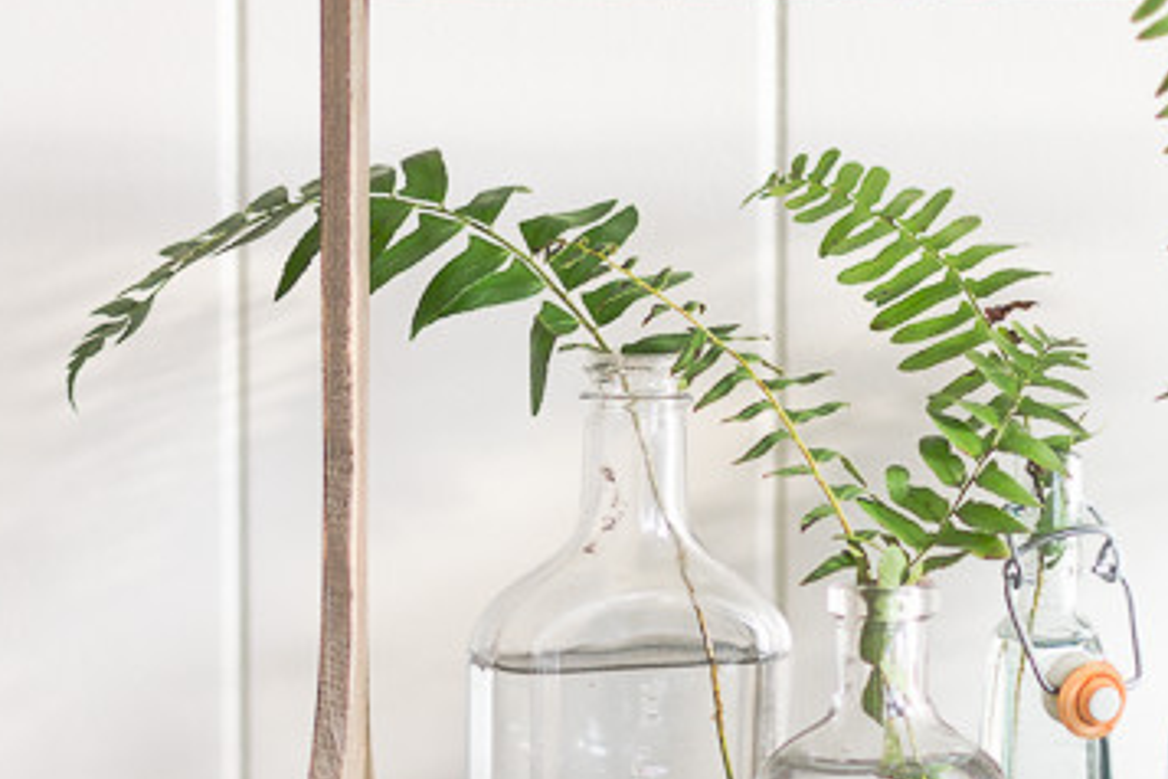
The metal clip at (x=1100, y=571) has a width of 3.6 centimetres.
The photo places the clear glass bottle at (x=623, y=695) at a depth of 95.4 centimetres.
The metal clip at (x=1100, y=571) lies at roughly 98.4 centimetres from the camera.
